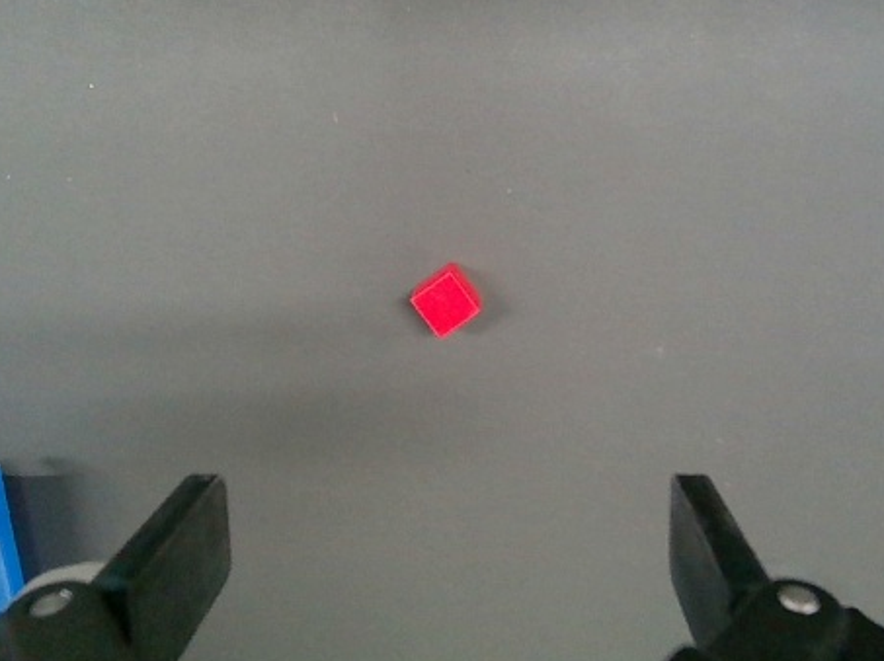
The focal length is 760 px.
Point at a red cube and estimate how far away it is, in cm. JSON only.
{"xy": [445, 301], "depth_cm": 53.8}
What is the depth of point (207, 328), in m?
0.56
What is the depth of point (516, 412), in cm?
57.1
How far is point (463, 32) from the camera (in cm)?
53.2
